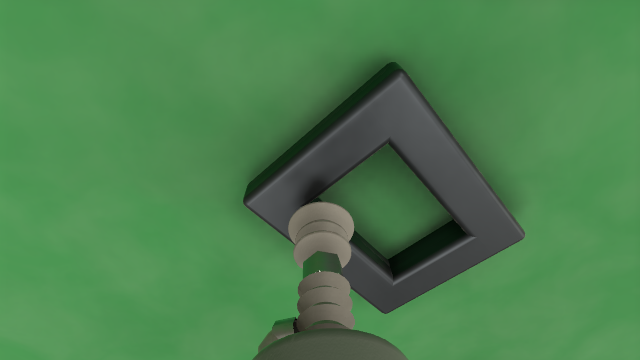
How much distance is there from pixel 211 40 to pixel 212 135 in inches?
1.43

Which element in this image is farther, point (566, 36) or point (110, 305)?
point (110, 305)

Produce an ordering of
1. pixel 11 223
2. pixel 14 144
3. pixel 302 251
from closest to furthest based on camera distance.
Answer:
pixel 302 251, pixel 14 144, pixel 11 223

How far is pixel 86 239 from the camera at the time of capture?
0.521ft

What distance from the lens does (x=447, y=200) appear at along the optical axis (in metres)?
0.132

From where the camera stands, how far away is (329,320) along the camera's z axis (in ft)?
0.275

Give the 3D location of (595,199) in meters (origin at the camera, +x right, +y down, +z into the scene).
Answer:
(0.130, 0.009, 0.154)

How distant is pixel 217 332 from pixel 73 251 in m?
0.091

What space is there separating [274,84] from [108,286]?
0.145 metres

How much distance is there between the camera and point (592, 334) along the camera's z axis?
21.1cm

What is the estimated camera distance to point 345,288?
0.097m

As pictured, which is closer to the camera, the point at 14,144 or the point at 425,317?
the point at 14,144

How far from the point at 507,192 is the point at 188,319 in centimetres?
18.6

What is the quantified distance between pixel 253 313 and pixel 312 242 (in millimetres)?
108

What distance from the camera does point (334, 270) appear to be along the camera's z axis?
9.9 centimetres

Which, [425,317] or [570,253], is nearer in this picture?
[570,253]

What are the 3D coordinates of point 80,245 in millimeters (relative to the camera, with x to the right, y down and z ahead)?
(-118, 32, 161)

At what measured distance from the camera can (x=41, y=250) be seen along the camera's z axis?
0.162m

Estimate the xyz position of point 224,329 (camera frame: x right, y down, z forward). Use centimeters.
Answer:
(-5.8, 9.1, 19.8)

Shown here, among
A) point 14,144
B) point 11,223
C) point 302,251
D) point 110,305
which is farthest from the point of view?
point 110,305

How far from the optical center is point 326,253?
0.342 feet

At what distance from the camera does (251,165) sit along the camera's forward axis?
0.140 meters

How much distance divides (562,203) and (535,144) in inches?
1.55
